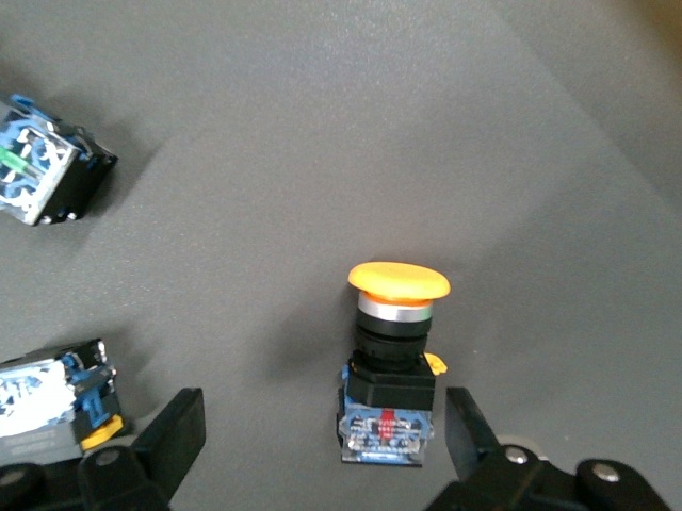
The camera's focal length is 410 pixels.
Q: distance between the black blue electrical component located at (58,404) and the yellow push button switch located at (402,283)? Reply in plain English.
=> Straight-line distance, the black blue electrical component located at (58,404) to the yellow push button switch located at (402,283): 13.3 cm.
